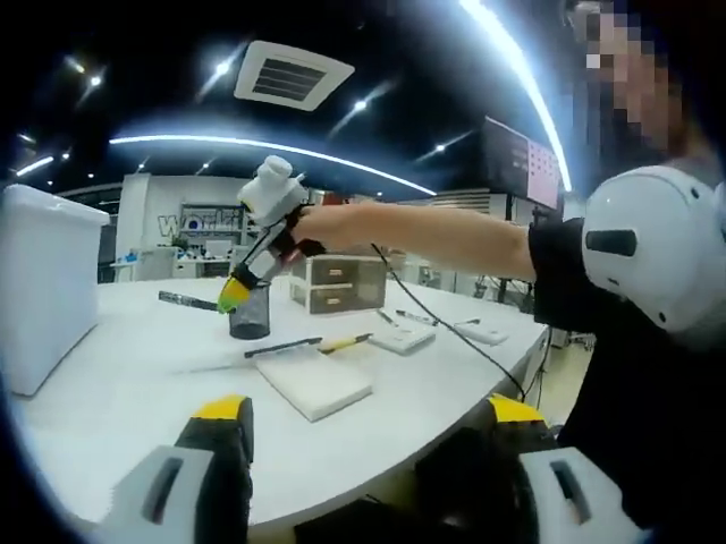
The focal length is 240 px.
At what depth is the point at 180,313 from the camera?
17.96 inches

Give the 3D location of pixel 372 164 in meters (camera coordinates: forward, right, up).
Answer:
(4.310, 0.099, 2.449)

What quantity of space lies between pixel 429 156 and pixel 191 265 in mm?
4084

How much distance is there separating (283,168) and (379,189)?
6.16 meters

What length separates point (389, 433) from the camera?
195mm

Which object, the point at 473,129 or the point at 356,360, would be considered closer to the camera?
the point at 356,360

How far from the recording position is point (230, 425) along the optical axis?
72 millimetres

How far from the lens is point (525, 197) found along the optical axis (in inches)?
36.73

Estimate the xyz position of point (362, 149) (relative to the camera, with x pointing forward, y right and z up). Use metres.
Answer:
(3.648, -0.090, 2.411)

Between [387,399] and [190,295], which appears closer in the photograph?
[387,399]

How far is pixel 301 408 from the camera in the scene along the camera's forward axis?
21.0 cm

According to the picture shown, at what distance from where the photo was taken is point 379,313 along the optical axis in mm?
635

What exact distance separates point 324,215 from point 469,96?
2.92 meters

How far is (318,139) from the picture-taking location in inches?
130.48

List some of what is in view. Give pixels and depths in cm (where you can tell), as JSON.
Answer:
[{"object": "big white box", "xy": [40, 283]}, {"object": "white table", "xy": [136, 397]}, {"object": "black mesh pen cup", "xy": [250, 319]}, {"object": "yellow pen", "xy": [347, 342], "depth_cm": 40.6}]

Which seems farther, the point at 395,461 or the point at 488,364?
the point at 488,364

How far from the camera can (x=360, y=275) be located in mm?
608

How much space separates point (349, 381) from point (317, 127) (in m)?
3.71
